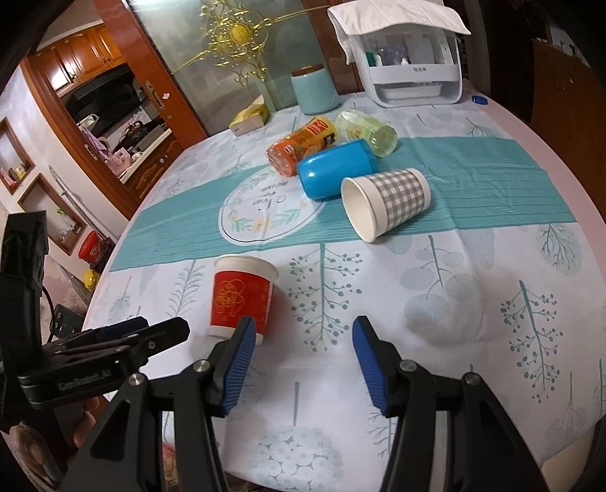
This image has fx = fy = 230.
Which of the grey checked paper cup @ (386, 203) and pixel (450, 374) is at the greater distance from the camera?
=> grey checked paper cup @ (386, 203)
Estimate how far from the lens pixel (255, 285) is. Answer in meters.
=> 0.209
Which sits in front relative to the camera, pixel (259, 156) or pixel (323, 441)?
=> pixel (323, 441)
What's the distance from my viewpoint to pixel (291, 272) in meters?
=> 0.266
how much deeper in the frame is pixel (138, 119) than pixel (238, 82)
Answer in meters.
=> 0.633
